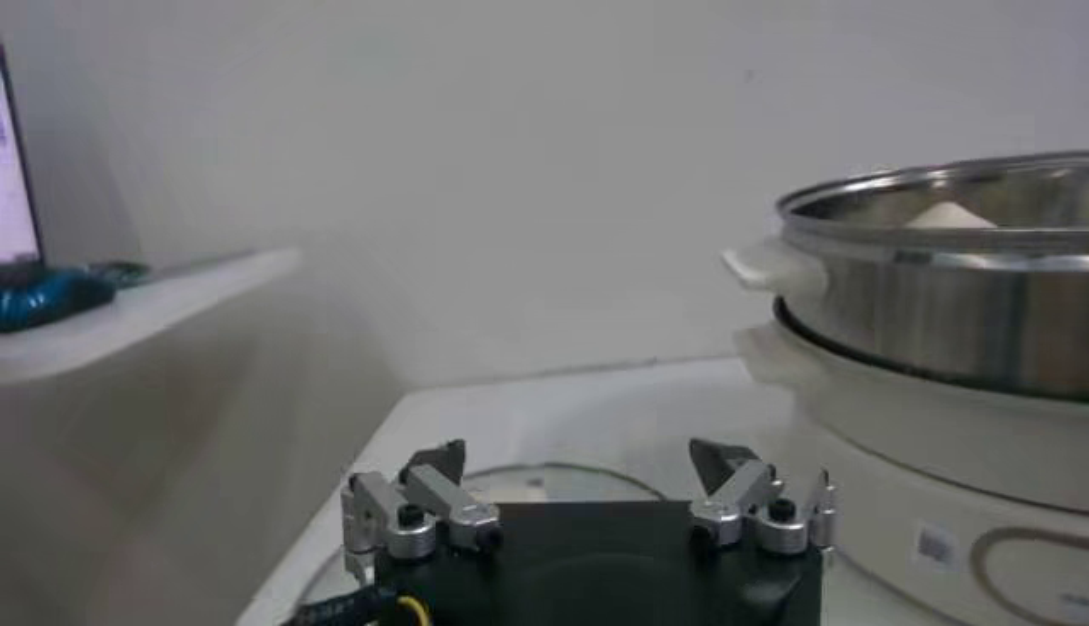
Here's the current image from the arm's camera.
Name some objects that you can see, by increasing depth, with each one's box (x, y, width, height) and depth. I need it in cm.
white electric steamer pot: [723, 153, 366, 473]; 26.7 cm
white wall shelf: [0, 248, 301, 136]; 37.3 cm
blue plastic object: [0, 269, 116, 64]; 37.7 cm

